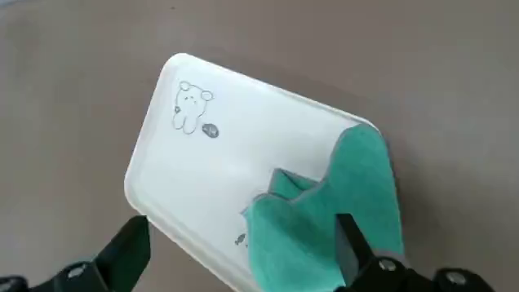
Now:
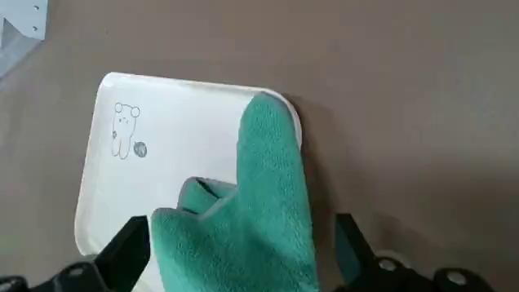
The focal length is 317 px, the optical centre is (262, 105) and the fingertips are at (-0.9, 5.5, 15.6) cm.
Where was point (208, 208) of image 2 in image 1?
[297, 196]
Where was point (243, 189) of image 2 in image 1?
[342, 190]
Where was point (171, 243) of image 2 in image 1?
[271, 218]
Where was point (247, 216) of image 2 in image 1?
[342, 210]
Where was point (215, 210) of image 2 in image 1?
[304, 199]
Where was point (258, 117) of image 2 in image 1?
[363, 143]
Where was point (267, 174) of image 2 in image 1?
[369, 185]
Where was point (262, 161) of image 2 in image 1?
[365, 176]
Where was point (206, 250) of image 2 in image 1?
[299, 226]
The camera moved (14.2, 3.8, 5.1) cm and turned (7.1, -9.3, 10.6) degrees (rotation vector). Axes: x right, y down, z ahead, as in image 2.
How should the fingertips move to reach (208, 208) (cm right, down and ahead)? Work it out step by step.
In image 1: (297, 196)
Lens distortion: small
Without the rotation = (297, 196) rotated by (-7.1, 9.3, -10.6) degrees = (375, 231)
Shift in x = 375 − 208 = 167 px
Pixels from centre = 375 − 262 = 113 px
Depth = (focal length × move right − pixels from centre × move ahead) ÷ shift = (317 × 14.2 − 113 × 5.1) ÷ 167 = (4501.4 − 576.3) ÷ 167 = 3925.1 ÷ 167 = 23.5 cm
Right of the camera = (x − centre x) × depth ÷ focal length = (208 − 262) × 23.5 ÷ 317 = -4.0 cm
Down from the camera = (y − centre y) × depth ÷ focal length = (208 − 105) × 23.5 ÷ 317 = 7.6 cm
From the fingertips = (right, down, depth) − fingertips = (-4.0, 7.6, 23.5) − (-0.9, 5.5, 15.6) = (-3.1, 2.1, 7.9) cm
If I closed now, would that point be between the fingertips? no
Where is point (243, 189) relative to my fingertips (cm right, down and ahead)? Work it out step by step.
In image 1: (342, 190)
Lens distortion: small
Without the rotation = (342, 190) rotated by (-7.1, 9.3, -10.6) degrees = (424, 217)
Shift in x = 424 − 243 = 181 px
Pixels from centre = 424 − 262 = 162 px
Depth = (focal length × move right − pixels from centre × move ahead) ÷ shift = (317 × 14.2 − 162 × 5.1) ÷ 181 = (4501.4 − 826.2) ÷ 181 = 3675.2 ÷ 181 = 20.3 cm
Right of the camera = (x − centre x) × depth ÷ focal length = (243 − 262) × 20.3 ÷ 317 = -1.2 cm
Down from the camera = (y − centre y) × depth ÷ focal length = (189 − 105) × 20.3 ÷ 317 = 5.4 cm
From the fingertips = (right, down, depth) − fingertips = (-1.2, 5.4, 20.3) − (-0.9, 5.5, 15.6) = (-0.3, -0.1, 4.7) cm
If I closed now, would that point be between the fingertips? no
